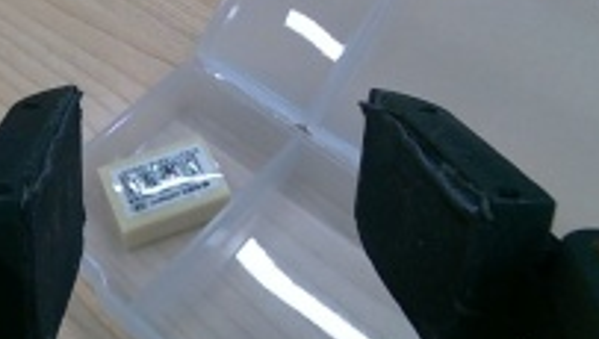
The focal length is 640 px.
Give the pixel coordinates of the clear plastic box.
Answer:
(562, 75)

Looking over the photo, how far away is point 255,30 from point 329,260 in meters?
0.07

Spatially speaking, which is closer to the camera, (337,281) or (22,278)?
(22,278)

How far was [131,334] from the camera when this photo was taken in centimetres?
16.6

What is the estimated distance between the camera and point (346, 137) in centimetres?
18.6

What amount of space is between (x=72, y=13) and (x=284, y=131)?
0.321 feet

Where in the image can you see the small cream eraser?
(163, 193)

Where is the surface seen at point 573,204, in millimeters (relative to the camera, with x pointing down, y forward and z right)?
(8, 171, 64)

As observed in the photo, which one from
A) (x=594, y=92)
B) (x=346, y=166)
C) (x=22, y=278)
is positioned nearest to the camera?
(x=22, y=278)

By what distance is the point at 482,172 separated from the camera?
82mm

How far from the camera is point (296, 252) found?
18.6cm

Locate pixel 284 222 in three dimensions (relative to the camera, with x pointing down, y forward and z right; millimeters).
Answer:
(15, 191, -5)

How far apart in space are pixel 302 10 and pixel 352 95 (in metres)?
0.03

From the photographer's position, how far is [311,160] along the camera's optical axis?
0.656 feet

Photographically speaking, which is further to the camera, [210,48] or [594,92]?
[210,48]

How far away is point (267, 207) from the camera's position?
192mm

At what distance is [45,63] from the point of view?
0.692 feet

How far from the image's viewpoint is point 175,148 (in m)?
0.19
